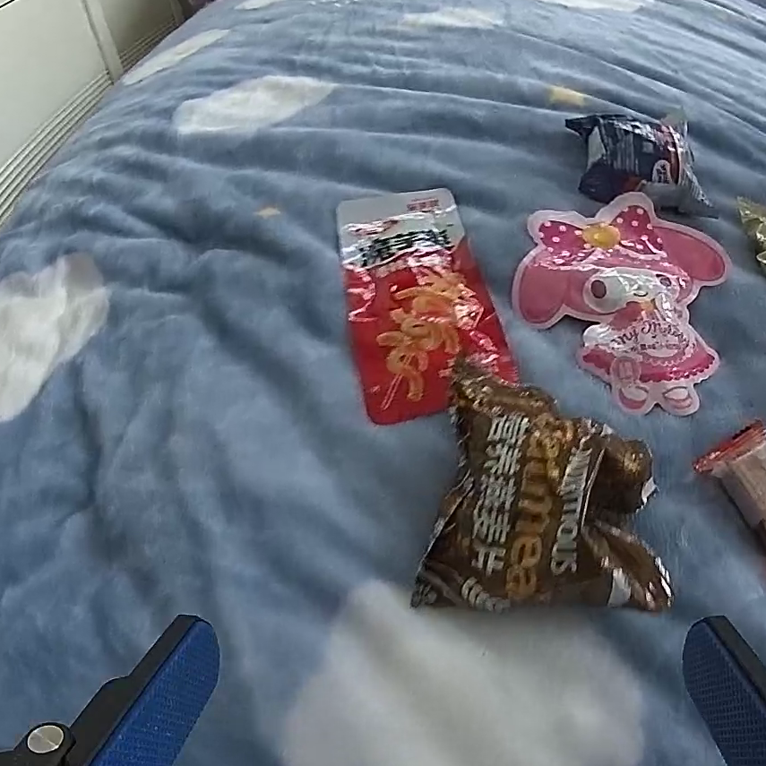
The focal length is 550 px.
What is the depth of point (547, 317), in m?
0.234
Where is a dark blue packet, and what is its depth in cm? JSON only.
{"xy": [641, 159], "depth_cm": 24.4}
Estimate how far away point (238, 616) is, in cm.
17.6
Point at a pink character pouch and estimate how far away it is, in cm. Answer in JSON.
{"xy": [628, 306], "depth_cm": 22.2}
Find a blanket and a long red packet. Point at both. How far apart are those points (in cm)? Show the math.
Blanket: at (176, 414), depth ≈ 22.2 cm
Long red packet: at (422, 315), depth ≈ 23.0 cm
Gap in the image plane ≈ 11.7 cm
Depth gap = 23.0 - 22.2 = 0.8 cm
Straight-line distance = sqrt(gap in the image plane^2 + depth gap^2) = sqrt(11.7^2 + 0.8^2) = 11.7 cm
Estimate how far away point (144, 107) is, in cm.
41.4
